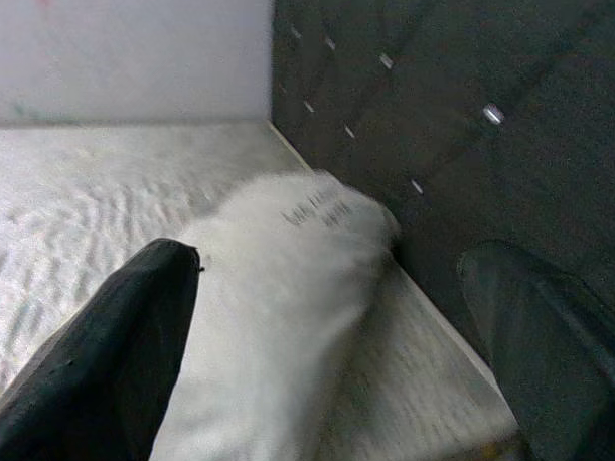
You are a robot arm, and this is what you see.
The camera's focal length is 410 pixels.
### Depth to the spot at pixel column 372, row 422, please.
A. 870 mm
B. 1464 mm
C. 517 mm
C

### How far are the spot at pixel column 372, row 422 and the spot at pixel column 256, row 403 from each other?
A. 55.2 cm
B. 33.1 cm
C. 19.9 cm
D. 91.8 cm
C

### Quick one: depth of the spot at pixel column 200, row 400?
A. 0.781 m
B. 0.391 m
B

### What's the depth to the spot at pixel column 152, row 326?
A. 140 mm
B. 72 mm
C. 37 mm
B

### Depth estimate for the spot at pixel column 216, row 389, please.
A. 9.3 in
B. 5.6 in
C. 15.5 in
C

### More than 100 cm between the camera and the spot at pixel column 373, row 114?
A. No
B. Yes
A

